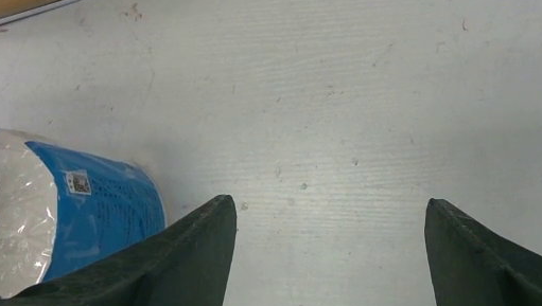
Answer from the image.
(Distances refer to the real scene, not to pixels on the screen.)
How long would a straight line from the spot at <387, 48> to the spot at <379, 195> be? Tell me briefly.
About 4.0 in, straight-line.
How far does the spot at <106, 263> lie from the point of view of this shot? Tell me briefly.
About 3.8 in from the camera.
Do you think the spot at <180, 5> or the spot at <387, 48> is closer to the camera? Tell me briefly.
The spot at <387, 48> is closest.
